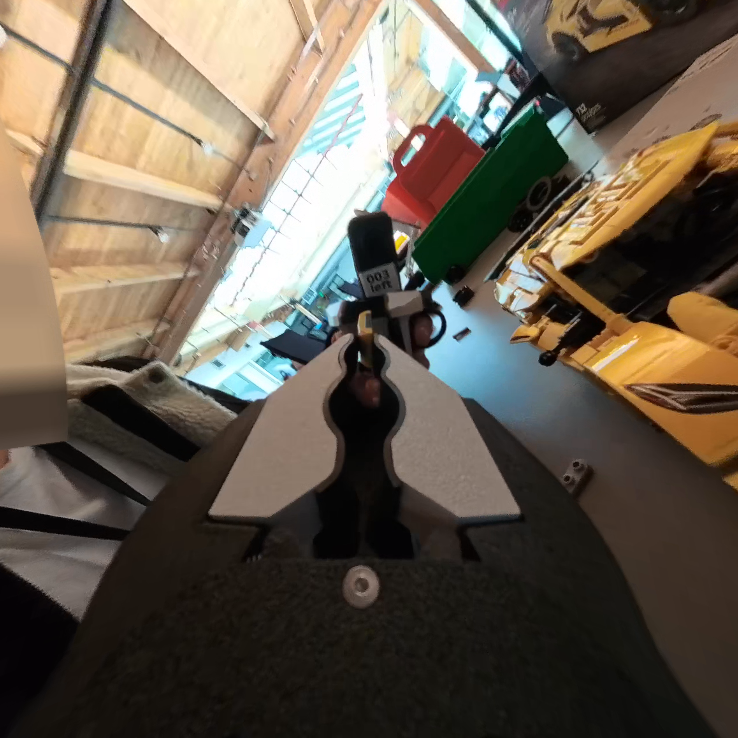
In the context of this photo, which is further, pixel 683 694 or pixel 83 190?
pixel 83 190

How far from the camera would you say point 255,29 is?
11.296 ft

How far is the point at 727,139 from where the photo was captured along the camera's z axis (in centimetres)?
14.9

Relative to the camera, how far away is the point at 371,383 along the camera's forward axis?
0.32 metres

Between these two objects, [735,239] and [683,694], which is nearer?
[683,694]

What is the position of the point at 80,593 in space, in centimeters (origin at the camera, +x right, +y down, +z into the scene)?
(-19.0, 14.8, 20.5)

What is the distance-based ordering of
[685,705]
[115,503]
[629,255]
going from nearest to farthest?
[685,705], [629,255], [115,503]

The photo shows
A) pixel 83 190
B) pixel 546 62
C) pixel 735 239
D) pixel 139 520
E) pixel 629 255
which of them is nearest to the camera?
pixel 139 520

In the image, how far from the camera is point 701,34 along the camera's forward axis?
323 millimetres

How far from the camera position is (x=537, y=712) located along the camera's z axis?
0.04 m

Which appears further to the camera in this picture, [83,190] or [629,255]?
[83,190]

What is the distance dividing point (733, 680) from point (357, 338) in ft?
0.48

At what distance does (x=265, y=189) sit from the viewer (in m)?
4.77

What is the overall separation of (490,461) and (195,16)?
14.781ft

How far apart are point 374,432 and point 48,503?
287mm

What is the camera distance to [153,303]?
4969mm

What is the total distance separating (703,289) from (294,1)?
544.2 centimetres

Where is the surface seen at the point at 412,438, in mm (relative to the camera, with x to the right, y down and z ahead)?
(11, 18, 82)

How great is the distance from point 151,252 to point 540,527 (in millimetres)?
5503

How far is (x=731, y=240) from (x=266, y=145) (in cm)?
578.2

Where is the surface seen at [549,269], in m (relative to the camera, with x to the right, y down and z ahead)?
(0.092, -0.050, 0.159)

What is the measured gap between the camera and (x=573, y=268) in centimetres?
17.2

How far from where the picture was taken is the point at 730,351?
88 millimetres
